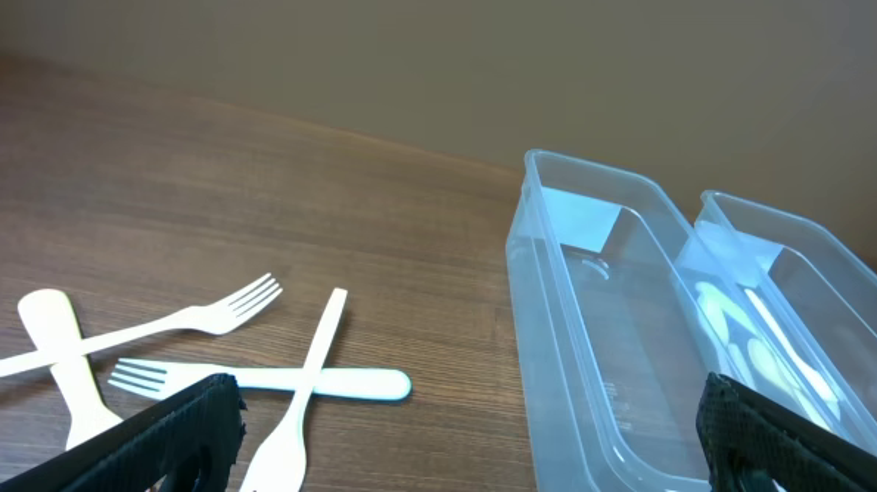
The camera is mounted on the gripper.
Seen from the wrist camera, the white fork located at 217,317 is offset from the fingertips by 0.16 m left.
The forward offset of the white fork located at 217,317 from the gripper's fingertips along the gripper's axis is 0.18 m.
